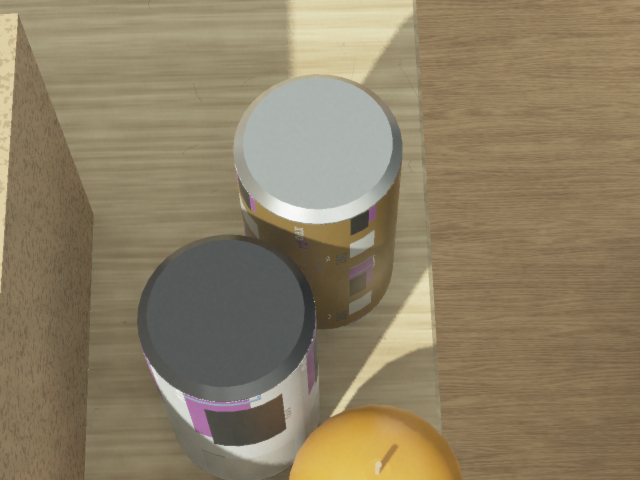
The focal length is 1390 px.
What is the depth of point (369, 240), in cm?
55.8
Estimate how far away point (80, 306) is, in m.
0.615
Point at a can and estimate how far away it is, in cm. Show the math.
Pixel: (324, 187)
Edge pixels: (239, 194), (397, 208)
Size in the image = √((397 - 239)² + (208 - 194)²) = 159 px
Physical size ≈ 6.5 cm
Depth = focal length · physical size / size in the image = 1390 · 6.5 / 159 = 56.8 cm
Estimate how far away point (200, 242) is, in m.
0.522
